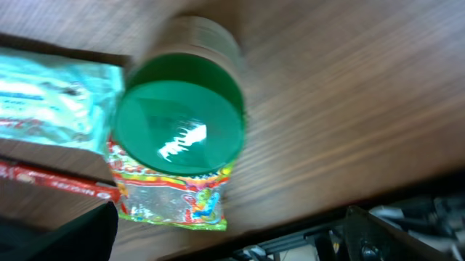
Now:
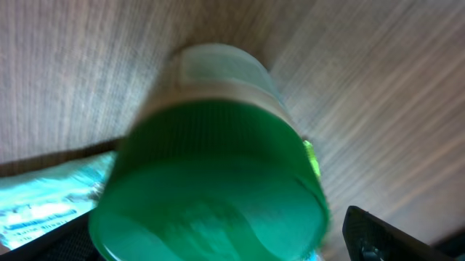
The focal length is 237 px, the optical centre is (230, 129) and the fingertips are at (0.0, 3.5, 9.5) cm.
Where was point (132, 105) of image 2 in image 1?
[131, 34]
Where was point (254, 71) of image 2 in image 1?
[234, 53]
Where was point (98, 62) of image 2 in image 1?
out of view
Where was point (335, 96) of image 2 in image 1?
[274, 93]
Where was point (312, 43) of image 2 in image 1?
[275, 50]
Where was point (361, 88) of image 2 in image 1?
[291, 94]
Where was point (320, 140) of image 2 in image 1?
[253, 118]
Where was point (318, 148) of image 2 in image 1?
[249, 124]
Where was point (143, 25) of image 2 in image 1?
out of view
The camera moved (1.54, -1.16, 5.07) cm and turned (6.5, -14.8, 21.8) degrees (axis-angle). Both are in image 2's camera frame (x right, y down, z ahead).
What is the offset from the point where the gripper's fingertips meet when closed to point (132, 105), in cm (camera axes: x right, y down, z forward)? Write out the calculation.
Same point in image 1: (131, 34)
Lens distortion: small
Corrected for the turn = (131, 34) rotated by (-6.5, 14.8, -21.8) degrees = (178, 97)
Parallax in x = 178 − 132 = 46 px
Pixels from centre = 178 − 230 = -52 px
Depth = (focal length × move right − pixels from centre × move ahead) / parallax = (237 × 1.54 − (-52) × 5.07) / 46 = (364.98 − (-263.64)) / 46 = 628.62 / 46 = 13.7 cm
Right of the camera = (x − centre x) × depth / focal length = (132 − 230) × 13.7 / 237 = -5.7 cm
Down from the camera = (y − centre y) × depth / focal length = (105 − 129) × 13.7 / 237 = -1.4 cm
Offset = (right, down, depth) − fingertips = (-5.7, -1.4, 13.7) − (0.0, 3.5, 9.5) = (-5.7, -4.9, 4.2) cm
Between the fingers? no
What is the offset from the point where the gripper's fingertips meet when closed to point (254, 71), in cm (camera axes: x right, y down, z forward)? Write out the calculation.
Same point in image 1: (234, 53)
Lens distortion: small
Corrected for the turn = (234, 53) rotated by (-6.5, 14.8, -21.8) degrees = (270, 72)
Parallax in x = 270 − 254 = 16 px
Pixels from centre = 270 − 230 = 40 px
Depth = (focal length × move right − pixels from centre × move ahead) / parallax = (237 × 1.54 − 40 × 5.07) / 16 = (364.98 − 202.8) / 16 = 162.18 / 16 = 10.1 cm
Right of the camera = (x − centre x) × depth / focal length = (254 − 230) × 10.1 / 237 = 1.0 cm
Down from the camera = (y − centre y) × depth / focal length = (71 − 129) × 10.1 / 237 = -2.5 cm
Offset = (right, down, depth) − fingertips = (1.0, -2.5, 10.1) − (0.0, 3.5, 9.5) = (1.0, -6.0, 0.6) cm
Between the fingers? no
